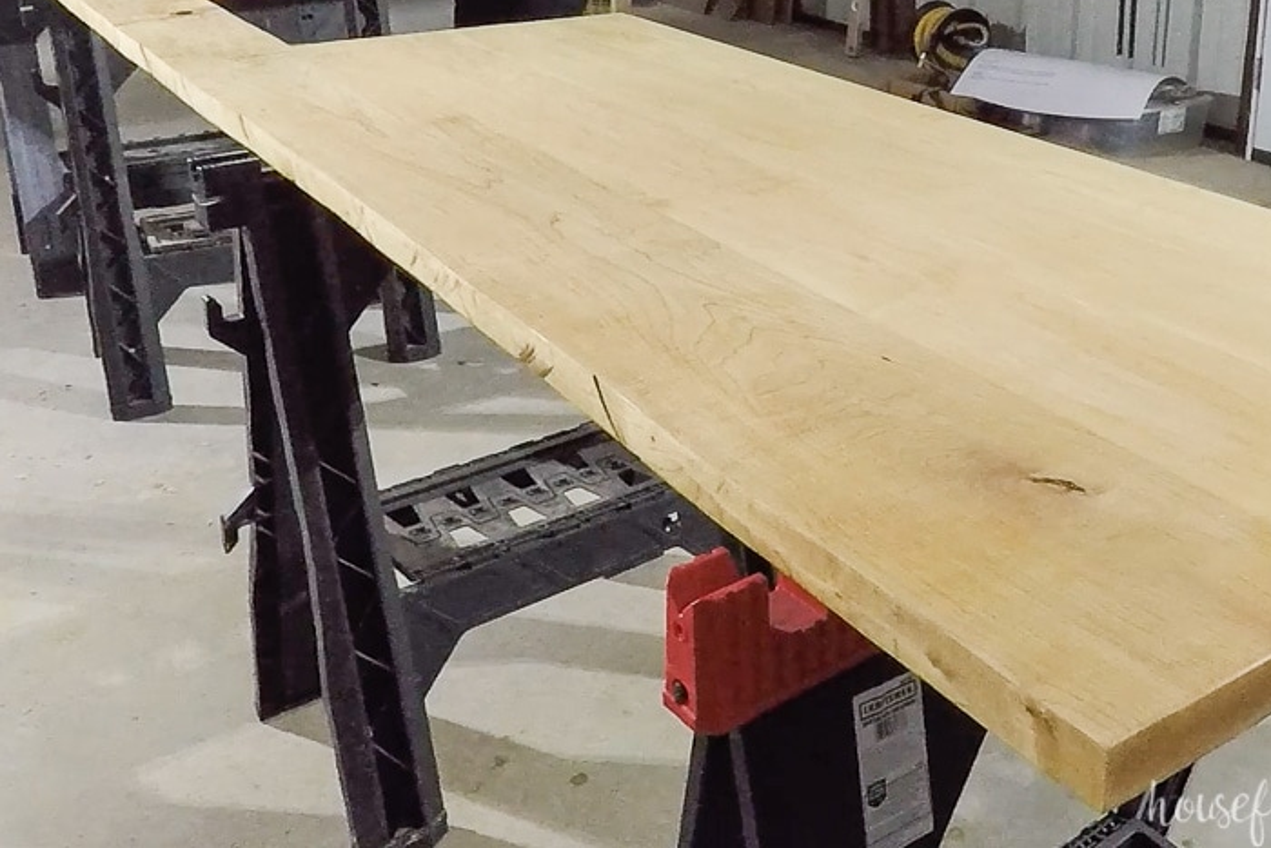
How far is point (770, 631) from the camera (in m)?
0.888
